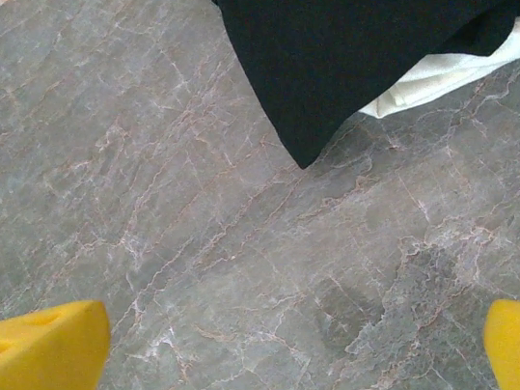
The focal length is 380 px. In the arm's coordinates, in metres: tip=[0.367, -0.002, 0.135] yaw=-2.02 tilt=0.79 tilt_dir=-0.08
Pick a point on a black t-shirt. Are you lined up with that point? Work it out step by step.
Black t-shirt: at (388, 24)
Spot straight below the gripper: (372, 297)
Error right in the image ~ 0.024 m
Error up in the image ~ 0.117 m
Image right, in the arm's axes = (cos(yaw), sin(yaw)) = (cos(-2.02), sin(-2.02)) = (-0.434, -0.901)
Image up, in the arm's axes = (-sin(yaw), cos(yaw)) = (0.901, -0.434)
Move = error right * image right + error up * image up = 0.024 * (-0.434, -0.901) + 0.117 * (0.901, -0.434) = (0.095, -0.072) m
New position = tip + move = (0.367, -0.002) + (0.095, -0.072) = (0.462, -0.074) m
Distance to move = sqrt(0.095**2 + (-0.072)**2) = 0.119 m
Lined up (within 0.02 m)? 0.119 >= 0.02, so no
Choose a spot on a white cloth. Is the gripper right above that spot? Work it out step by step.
White cloth: at (511, 47)
Spot straight below the gripper: (372, 297)
Error right in the image ~ 0.078 m
Error up in the image ~ 0.117 m
Image right, in the arm's axes = (cos(yaw), sin(yaw)) = (cos(-2.02), sin(-2.02)) = (-0.434, -0.901)
Image up, in the arm's axes = (-sin(yaw), cos(yaw)) = (0.901, -0.434)
Move = error right * image right + error up * image up = 0.078 * (-0.434, -0.901) + 0.117 * (0.901, -0.434) = (0.072, -0.121) m
New position = tip + move = (0.367, -0.002) + (0.072, -0.121) = (0.439, -0.123) m
Distance to move = sqrt(0.072**2 + (-0.121)**2) = 0.141 m
Lined up (within 0.02 m)? 0.141 >= 0.02, so no
